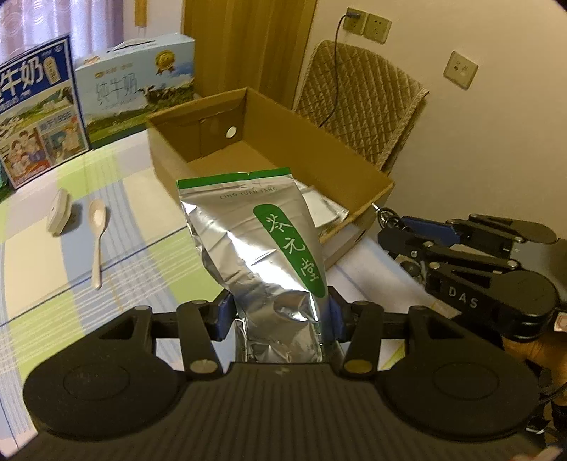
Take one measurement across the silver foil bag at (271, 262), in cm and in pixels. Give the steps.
Physical span ≈ 5.7 cm
Endpoints: (218, 282), (320, 245)
Apparent span = sqrt((320 - 218)^2 + (282 - 245)^2) = 109 px
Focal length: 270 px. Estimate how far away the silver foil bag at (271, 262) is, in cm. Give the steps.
Depth = focal length * physical span / apparent span = 270 * 5.7 / 109 = 14.1 cm
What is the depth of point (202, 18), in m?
0.529
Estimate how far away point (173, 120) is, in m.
0.395
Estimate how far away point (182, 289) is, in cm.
33.6
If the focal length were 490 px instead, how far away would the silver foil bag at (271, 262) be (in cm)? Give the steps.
Depth = focal length * physical span / apparent span = 490 * 5.7 / 109 = 25.6 cm
